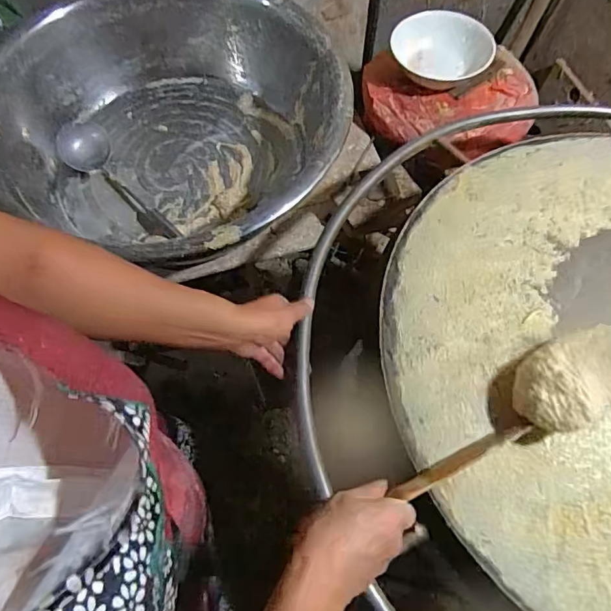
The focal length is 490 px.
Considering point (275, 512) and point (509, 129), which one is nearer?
point (509, 129)

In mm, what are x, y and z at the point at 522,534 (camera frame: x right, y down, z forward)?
(202, 212, 481)

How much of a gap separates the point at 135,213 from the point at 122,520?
0.723 metres

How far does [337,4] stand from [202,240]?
74.9cm

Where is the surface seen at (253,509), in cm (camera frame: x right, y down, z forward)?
(-13.2, 50.1, 125.0)

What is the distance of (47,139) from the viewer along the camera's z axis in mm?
863

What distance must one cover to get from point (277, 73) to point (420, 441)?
2.534 feet

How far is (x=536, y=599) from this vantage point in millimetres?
458

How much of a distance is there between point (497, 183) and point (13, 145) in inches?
30.80

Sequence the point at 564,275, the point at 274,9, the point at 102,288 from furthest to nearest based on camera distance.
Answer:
the point at 274,9 → the point at 564,275 → the point at 102,288

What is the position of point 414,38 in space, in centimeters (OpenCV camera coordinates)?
(20.7, -50.9, 91.5)

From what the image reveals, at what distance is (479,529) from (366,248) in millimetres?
994

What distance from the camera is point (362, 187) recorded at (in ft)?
2.339

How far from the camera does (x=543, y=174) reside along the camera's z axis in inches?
26.33

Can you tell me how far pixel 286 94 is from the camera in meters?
0.981

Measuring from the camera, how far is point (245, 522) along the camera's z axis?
1.223 m

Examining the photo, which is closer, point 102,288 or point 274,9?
point 102,288

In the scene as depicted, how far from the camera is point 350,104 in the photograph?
75.7 cm

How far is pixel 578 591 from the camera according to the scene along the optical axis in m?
0.461

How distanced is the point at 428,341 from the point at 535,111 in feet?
1.523

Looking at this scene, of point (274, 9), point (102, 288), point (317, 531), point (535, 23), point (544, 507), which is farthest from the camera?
point (535, 23)

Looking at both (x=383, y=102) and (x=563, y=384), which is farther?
(x=383, y=102)

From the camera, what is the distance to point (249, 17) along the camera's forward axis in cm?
90.1
